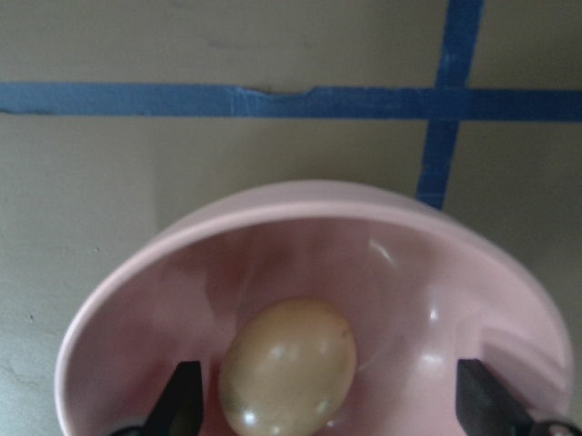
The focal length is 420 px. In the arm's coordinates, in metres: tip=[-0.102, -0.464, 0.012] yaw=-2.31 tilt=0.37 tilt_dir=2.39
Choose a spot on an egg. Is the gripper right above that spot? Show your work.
Egg: pixel (287, 370)
Where the gripper would land: (326, 370)
Offset right in the picture ≈ -0.014 m
Offset up in the picture ≈ 0.023 m
Picture right, in the arm's axes = (cos(yaw), sin(yaw)) = (cos(-2.31), sin(-2.31)) = (-0.674, -0.739)
Picture up, in the arm's axes = (-sin(yaw), cos(yaw)) = (0.739, -0.674)
Move = offset right × picture right + offset up × picture up = -0.014 × (-0.674, -0.739) + 0.023 × (0.739, -0.674) = (0.026, -0.005) m
Goal = tip + move = (-0.102, -0.464) + (0.026, -0.005) = (-0.076, -0.469) m
Length of the move = √(0.026² + (-0.005)²) = 0.026 m
Lined up (within 0.02 m)? 0.026 ≥ 0.02, so no
